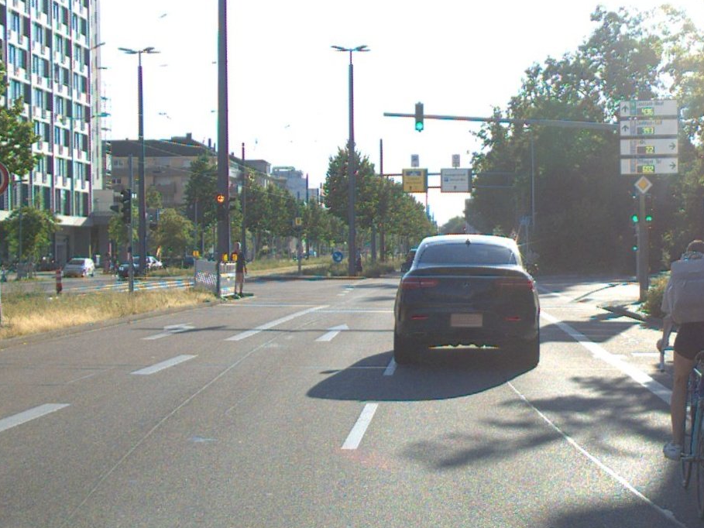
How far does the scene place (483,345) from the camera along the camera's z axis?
1684 cm

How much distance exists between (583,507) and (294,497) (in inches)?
70.3

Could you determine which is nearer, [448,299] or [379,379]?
[379,379]

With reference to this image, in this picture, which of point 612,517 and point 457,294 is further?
point 457,294

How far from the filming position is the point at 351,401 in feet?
43.1

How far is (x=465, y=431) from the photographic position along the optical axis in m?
10.8

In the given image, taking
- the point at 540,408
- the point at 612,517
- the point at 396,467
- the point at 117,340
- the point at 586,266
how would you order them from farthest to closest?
the point at 586,266, the point at 117,340, the point at 540,408, the point at 396,467, the point at 612,517

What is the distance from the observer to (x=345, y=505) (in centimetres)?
756

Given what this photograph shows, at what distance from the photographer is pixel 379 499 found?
7.77m

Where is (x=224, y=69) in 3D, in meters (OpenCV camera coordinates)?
(-4.07, -5.98, 40.89)

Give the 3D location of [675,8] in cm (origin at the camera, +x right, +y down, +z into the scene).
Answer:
(713, -538, 2701)

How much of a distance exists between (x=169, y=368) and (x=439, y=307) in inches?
144

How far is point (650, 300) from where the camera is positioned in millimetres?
27716

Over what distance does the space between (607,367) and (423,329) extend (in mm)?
2631

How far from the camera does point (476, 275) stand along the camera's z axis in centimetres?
1606

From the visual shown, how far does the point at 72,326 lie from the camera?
23.7 meters

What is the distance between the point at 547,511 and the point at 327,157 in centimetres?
7023

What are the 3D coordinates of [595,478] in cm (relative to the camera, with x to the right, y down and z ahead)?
(166, 140, 842)

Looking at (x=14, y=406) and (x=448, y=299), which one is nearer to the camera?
(x=14, y=406)

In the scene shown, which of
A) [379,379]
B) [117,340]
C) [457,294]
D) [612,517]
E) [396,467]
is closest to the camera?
[612,517]

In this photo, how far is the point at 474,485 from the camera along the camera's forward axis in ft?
27.2

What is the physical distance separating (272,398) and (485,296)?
3.90 meters

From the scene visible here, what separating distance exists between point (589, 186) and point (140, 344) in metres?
60.0
